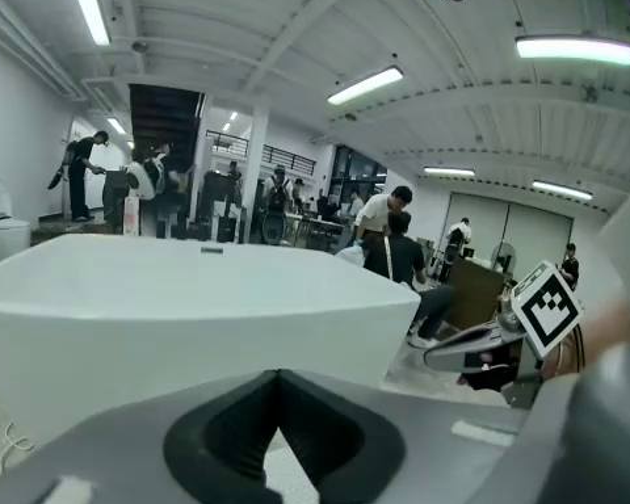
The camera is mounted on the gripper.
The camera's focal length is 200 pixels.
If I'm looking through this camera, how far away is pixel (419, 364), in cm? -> 132.7 cm
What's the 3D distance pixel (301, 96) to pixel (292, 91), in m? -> 0.201 m
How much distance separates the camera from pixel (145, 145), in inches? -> 109.9 in
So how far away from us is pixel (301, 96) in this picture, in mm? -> 2983 mm
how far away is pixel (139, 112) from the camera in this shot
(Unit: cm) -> 230.5 cm
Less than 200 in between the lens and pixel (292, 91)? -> yep
